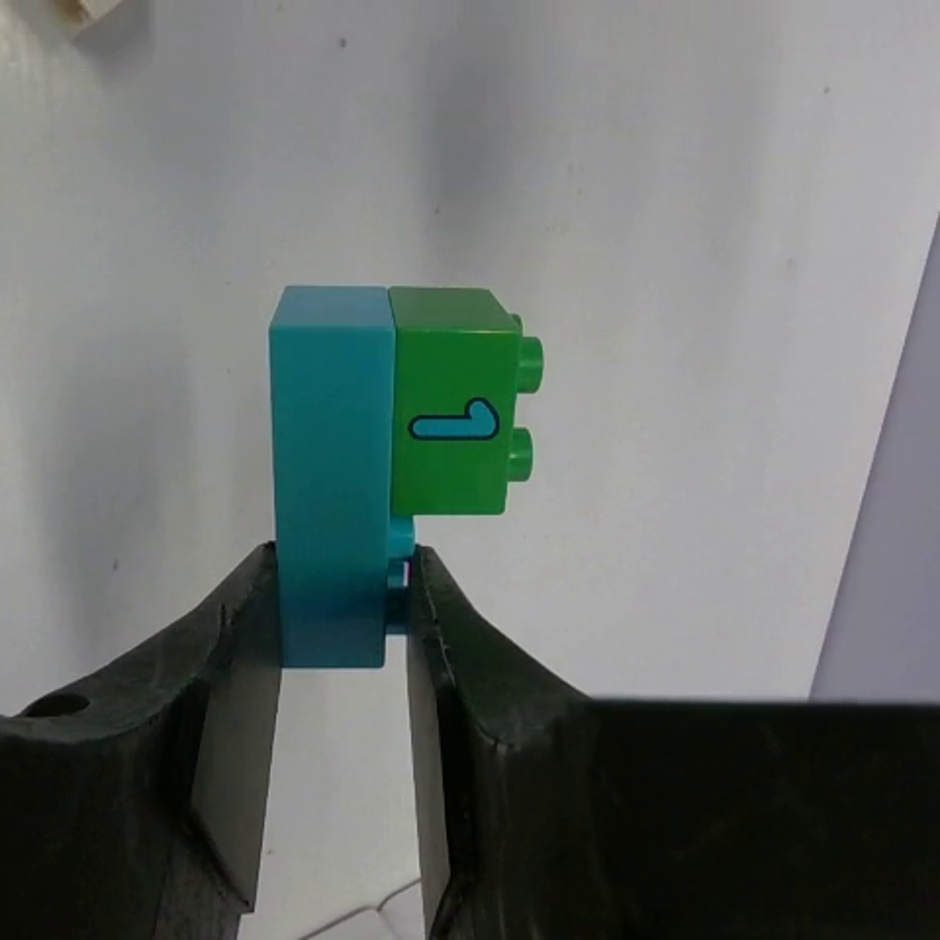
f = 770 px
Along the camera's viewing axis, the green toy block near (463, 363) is 4.6 inches out.
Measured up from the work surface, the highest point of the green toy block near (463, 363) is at 5.9 inches.
